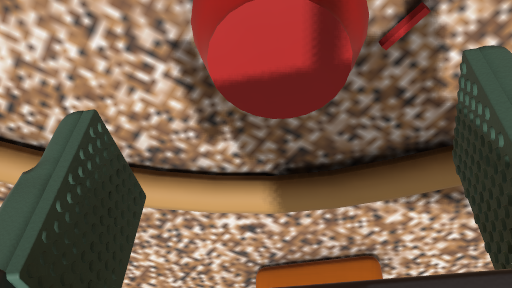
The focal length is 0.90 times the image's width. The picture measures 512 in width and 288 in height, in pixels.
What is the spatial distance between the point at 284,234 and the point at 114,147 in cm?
20.1

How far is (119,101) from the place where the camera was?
24.0 centimetres

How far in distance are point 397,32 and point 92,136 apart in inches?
5.46

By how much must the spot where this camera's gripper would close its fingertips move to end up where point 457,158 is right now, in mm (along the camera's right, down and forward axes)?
(48, 7, -5)

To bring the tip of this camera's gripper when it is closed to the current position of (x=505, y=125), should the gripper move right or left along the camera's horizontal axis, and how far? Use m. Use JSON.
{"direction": "right", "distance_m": 0.042}

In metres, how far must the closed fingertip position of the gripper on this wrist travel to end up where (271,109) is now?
0.065

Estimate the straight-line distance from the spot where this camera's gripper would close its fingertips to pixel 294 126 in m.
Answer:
0.117

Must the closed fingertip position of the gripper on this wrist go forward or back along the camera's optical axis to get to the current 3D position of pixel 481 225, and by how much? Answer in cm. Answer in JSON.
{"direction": "back", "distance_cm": 2.0}

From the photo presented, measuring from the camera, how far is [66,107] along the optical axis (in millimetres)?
244

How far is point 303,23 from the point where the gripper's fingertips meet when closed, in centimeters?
5.5

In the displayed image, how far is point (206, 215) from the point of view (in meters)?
0.303

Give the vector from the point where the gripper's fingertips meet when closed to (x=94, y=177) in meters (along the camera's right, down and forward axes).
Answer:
(-0.049, 0.012, -0.010)

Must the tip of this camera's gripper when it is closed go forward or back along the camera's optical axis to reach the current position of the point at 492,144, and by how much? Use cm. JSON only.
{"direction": "back", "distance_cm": 3.3}

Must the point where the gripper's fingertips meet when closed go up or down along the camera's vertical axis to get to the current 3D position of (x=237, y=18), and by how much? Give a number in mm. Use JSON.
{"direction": "up", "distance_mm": 42}

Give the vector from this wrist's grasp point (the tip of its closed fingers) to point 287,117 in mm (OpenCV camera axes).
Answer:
(7, -8, 67)

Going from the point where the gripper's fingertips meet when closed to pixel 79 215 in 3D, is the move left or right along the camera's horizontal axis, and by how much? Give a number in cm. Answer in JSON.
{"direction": "left", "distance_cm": 5.0}

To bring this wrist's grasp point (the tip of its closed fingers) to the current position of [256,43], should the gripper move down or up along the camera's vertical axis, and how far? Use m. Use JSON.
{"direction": "up", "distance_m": 0.035}

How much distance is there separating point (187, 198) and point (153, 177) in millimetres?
23

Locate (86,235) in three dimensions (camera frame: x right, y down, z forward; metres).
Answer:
(-0.041, 0.022, 0.113)

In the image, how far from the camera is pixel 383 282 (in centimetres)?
6.4
